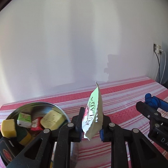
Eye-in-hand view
Query: Does the small green-and-white box near (24, 119) lie farther from the camera than the spot at (41, 51)?
Result: No
Query: What's the straight distance from the metal bowl near (28, 105) over to the spot at (114, 150)?
Result: 11.6 in
Query: Tell me how far into the scene the striped tabletop near (121, 98) sits, measured from the camera.
Result: 12.8 in
Query: The metal bowl near (28, 105) — depth?
Result: 9.1 in
Query: Given 1 in, is the spot at (114, 150) nearer the camera than that?
Result: No
Query: depth from camera for the spot at (113, 59)
Result: 15.8 in
Query: Depth of the spot at (45, 37) from the viewer?
Result: 11.0 in
